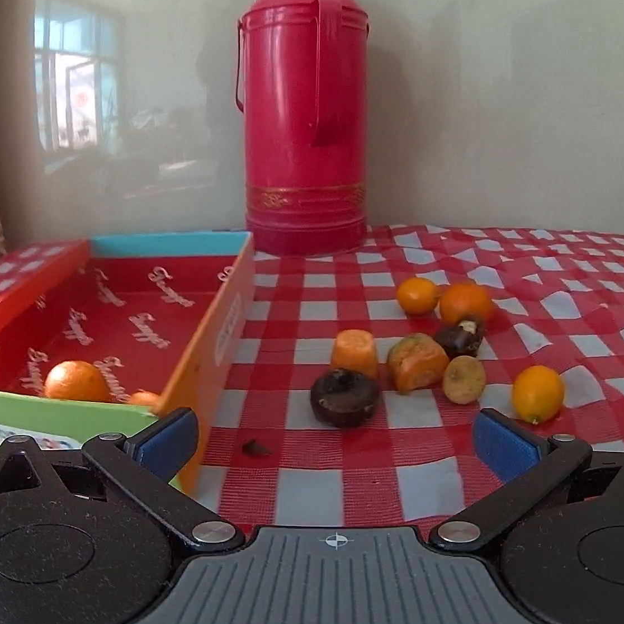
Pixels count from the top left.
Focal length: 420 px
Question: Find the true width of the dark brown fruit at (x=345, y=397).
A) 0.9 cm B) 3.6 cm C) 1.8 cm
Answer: B)

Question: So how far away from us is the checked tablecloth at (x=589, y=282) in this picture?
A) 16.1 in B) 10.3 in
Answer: A)

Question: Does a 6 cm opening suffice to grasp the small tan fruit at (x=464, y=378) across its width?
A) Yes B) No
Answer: A)

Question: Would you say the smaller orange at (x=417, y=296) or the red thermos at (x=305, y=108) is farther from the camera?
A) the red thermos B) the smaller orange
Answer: A)

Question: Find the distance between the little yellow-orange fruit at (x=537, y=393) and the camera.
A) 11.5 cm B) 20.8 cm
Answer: B)

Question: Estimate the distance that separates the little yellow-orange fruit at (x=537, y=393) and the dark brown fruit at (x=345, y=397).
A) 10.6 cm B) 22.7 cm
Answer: A)

